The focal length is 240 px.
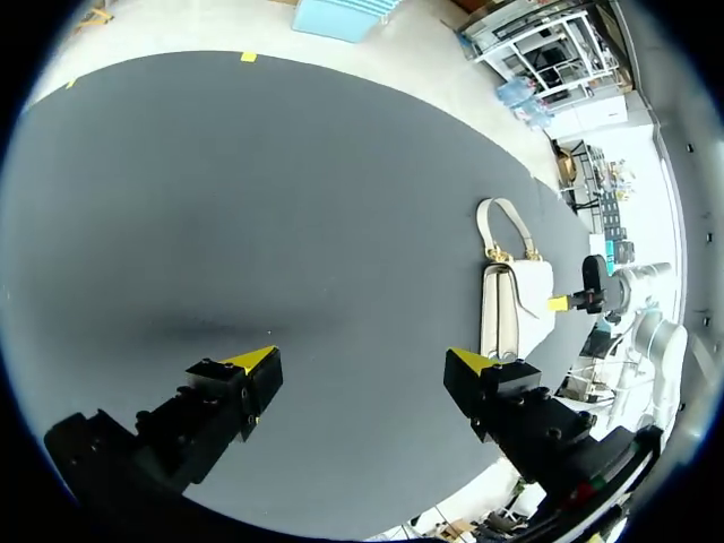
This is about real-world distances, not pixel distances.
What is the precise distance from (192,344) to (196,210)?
0.335ft

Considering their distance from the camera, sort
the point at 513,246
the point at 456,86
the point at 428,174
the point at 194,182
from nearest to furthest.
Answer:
the point at 194,182 < the point at 428,174 < the point at 513,246 < the point at 456,86

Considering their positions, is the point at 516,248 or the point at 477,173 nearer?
the point at 477,173

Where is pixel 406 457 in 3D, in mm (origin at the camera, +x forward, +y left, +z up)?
(238, -59, -247)

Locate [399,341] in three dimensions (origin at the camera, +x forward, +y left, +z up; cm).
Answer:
(23.2, -3.8, -7.2)

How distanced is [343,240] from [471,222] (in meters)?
0.19

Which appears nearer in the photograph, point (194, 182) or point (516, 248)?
point (194, 182)

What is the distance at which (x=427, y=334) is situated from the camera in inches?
9.82

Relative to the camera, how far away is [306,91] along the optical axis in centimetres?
18.6

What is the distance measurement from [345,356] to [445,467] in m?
0.31

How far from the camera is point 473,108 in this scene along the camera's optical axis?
172.4cm

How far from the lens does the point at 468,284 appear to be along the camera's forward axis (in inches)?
11.21

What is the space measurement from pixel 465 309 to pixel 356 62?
1626mm

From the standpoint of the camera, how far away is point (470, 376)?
8.1 centimetres

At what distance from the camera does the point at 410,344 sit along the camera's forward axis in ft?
0.78

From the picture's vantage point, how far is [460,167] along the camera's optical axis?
0.941 feet

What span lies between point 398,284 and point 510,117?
3.38 m

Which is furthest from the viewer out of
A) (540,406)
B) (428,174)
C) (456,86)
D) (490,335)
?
(456,86)

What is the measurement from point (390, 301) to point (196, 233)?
18.1 centimetres

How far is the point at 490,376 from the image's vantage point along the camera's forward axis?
0.07m

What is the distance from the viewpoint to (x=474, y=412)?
0.07 metres

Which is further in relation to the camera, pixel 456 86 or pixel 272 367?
pixel 456 86

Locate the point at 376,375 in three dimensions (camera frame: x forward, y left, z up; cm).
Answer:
(21.8, -1.4, -10.3)
